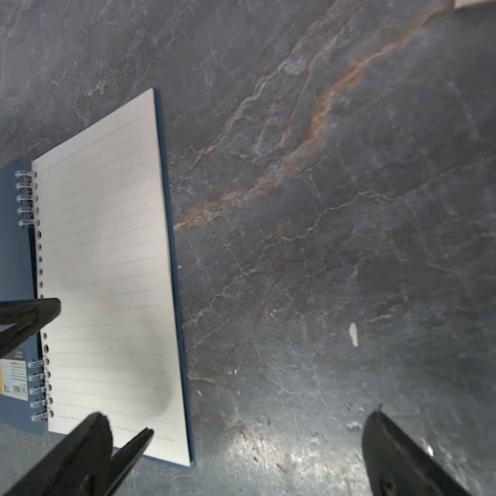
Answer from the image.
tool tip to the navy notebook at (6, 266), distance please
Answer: Around 29.6 centimeters to the navy notebook at (6, 266).
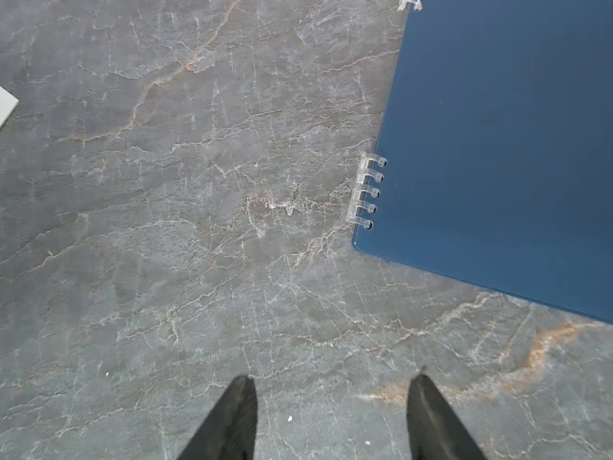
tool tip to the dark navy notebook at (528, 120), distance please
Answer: Around 18.8 centimeters to the dark navy notebook at (528, 120).
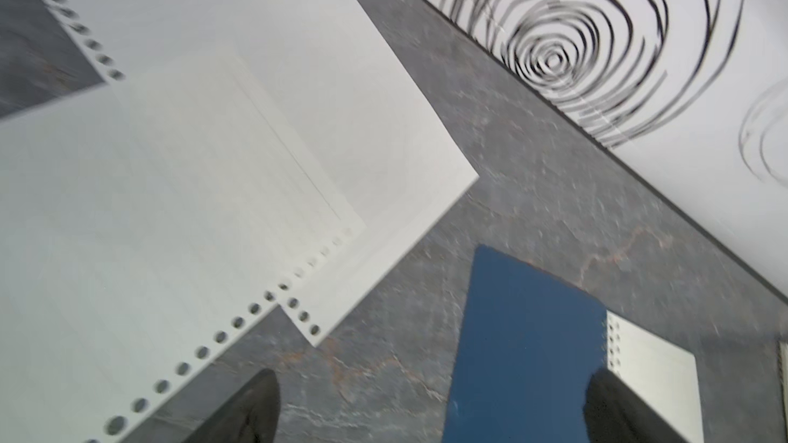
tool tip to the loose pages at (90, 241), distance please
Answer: Around 18.1 centimeters to the loose pages at (90, 241).
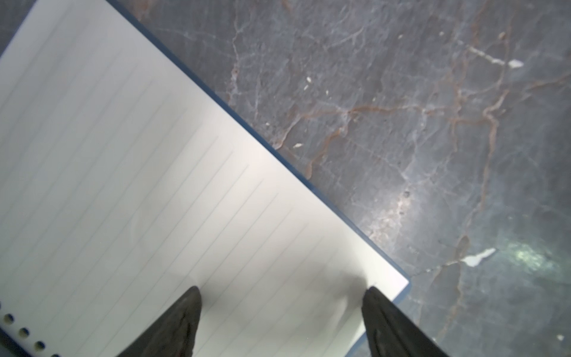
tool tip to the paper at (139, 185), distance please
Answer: Around 8.3 centimeters to the paper at (139, 185).
